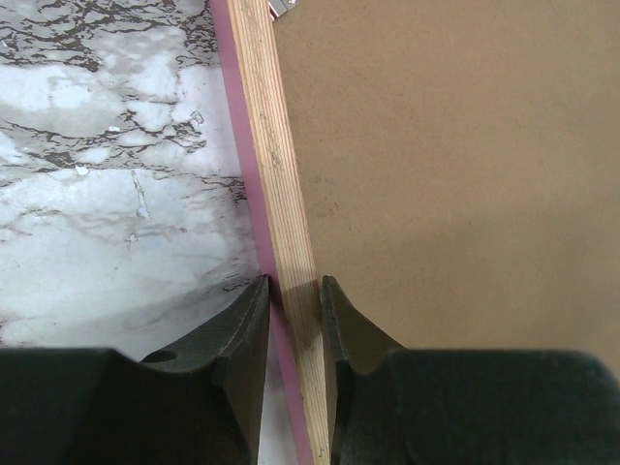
<question>Pick the nearer of the surface at (521, 408) and the surface at (162, 140). Format: JSON</question>
<answer>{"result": "surface at (521, 408)"}</answer>
<question>Camera distance of the surface at (63, 217)? (in cm) Format: JSON</question>
<answer>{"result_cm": 12.4}</answer>
<question>please estimate depth for the surface at (17, 435)
(in cm) Format: JSON</question>
<answer>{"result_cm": 3.0}</answer>
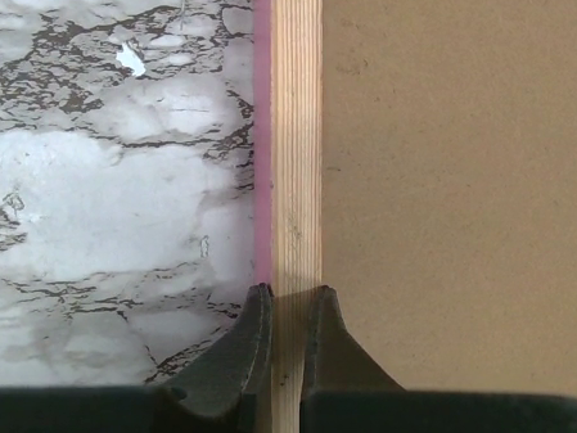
<question>Camera distance of the surface at (338, 275)? (in cm) Format: JSON</question>
<answer>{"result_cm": 16.4}</answer>
<question>please estimate depth for the surface at (122, 352)
(in cm) Format: JSON</question>
<answer>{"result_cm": 14.9}</answer>
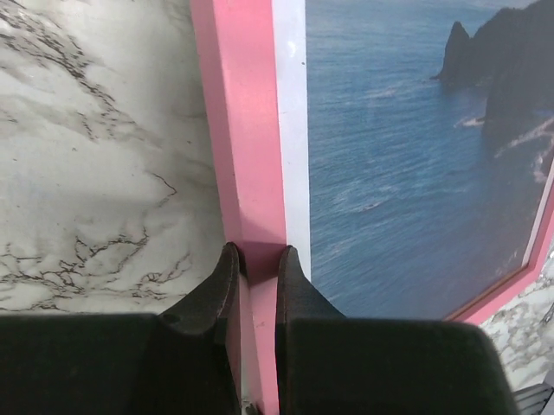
<question>Camera distance of the surface at (516, 176)? (in cm) Format: JSON</question>
<answer>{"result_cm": 27.4}</answer>
<question>please estimate depth for the surface at (78, 162)
(in cm) Format: JSON</question>
<answer>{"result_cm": 13.9}</answer>
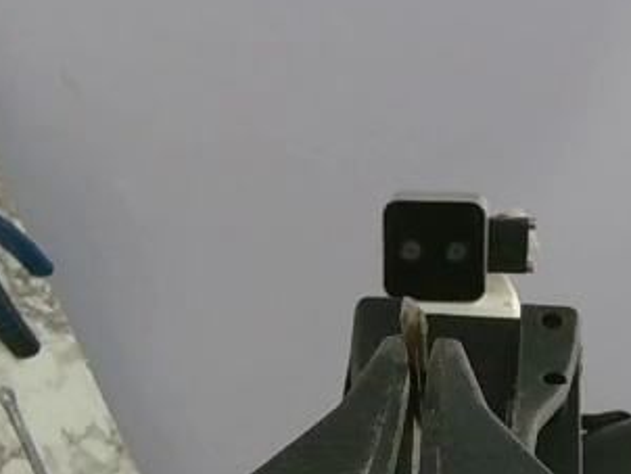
<question>Camera distance of the surface at (454, 255)? (in cm) Format: JSON</question>
<answer>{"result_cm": 33.0}</answer>
<question>please estimate depth for the surface at (548, 26)
(in cm) Format: JSON</question>
<answer>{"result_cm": 71.9}</answer>
